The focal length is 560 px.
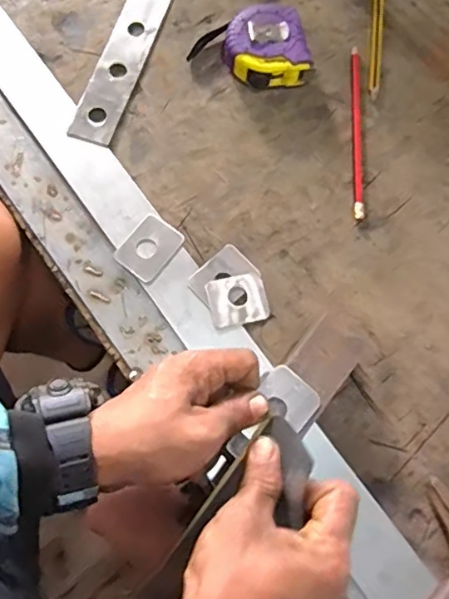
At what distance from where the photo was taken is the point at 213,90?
0.497 meters

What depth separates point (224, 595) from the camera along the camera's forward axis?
0.310 meters

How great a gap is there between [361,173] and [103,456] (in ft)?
1.027

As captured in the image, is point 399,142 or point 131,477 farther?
point 399,142

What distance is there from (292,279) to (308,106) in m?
0.162

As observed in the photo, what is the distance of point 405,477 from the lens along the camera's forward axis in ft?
1.415

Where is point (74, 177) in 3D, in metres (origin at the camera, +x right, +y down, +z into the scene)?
(-0.129, -0.105, 0.463)

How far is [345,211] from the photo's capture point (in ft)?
1.562

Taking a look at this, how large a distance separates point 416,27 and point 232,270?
0.296m

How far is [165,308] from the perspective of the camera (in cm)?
44.5

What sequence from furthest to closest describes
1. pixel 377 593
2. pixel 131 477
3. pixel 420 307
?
pixel 420 307, pixel 377 593, pixel 131 477

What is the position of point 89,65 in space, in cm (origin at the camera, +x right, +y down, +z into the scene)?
(-12.5, -21.7, 49.3)

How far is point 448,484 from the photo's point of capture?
434 millimetres

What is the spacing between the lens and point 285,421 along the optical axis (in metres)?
0.385

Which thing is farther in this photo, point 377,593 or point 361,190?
point 361,190

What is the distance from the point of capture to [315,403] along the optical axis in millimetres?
398

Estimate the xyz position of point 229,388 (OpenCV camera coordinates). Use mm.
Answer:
(1, 59, 391)

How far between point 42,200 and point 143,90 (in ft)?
0.452

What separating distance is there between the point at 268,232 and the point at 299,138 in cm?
9.4

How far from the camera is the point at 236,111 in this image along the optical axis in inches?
19.40

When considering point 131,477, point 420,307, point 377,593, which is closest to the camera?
point 131,477

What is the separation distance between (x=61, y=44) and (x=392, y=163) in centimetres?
31.9
